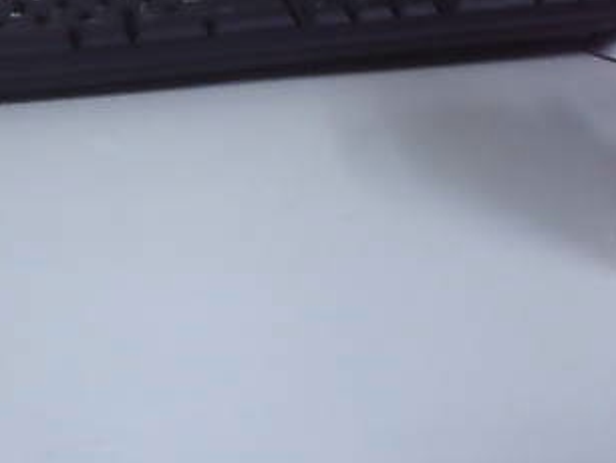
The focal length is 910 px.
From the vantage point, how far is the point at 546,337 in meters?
0.27

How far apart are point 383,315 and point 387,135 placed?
0.371 feet

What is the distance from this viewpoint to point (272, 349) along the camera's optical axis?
0.858 feet

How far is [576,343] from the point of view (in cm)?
27.2

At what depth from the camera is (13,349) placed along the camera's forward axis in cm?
25.4

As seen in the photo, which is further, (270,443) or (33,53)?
(33,53)

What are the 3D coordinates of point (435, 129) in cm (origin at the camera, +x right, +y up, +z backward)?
(5.0, 4.0, -37.8)

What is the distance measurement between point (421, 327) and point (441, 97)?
154 mm

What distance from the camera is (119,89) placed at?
1.285ft

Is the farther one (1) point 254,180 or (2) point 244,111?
(2) point 244,111

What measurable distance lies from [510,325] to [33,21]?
0.25 meters

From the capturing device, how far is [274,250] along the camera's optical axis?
30.2 centimetres

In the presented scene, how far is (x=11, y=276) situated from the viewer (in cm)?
28.2

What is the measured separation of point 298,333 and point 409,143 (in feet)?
0.41

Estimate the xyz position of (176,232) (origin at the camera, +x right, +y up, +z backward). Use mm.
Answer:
(-45, 0, -308)

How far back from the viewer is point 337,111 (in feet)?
1.27

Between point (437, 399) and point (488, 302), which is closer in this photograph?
point (437, 399)

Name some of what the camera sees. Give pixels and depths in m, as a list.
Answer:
- black keyboard [117, 11]: 0.405 m
